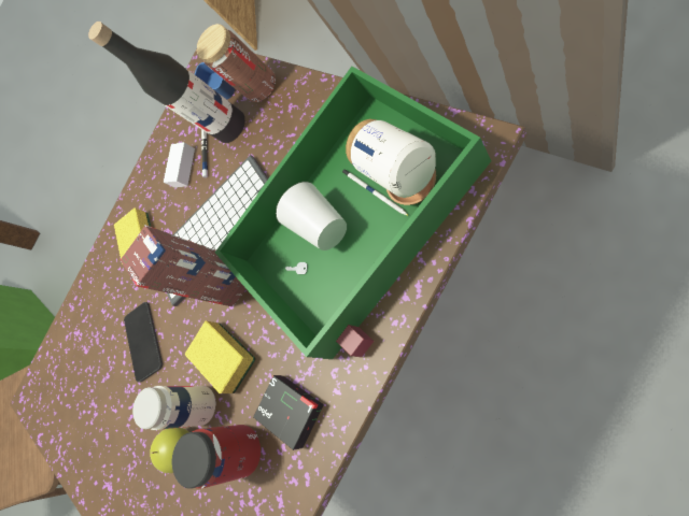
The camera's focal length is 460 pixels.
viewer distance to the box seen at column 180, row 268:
69.2cm
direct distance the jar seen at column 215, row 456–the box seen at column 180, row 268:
27.5cm
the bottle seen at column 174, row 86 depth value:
78.5cm
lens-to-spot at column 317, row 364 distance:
72.4cm
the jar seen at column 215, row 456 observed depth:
64.8cm
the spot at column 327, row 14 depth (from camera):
128.1cm
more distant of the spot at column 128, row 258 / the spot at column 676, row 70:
The spot at column 676, row 70
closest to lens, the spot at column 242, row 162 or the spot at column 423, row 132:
The spot at column 423, row 132
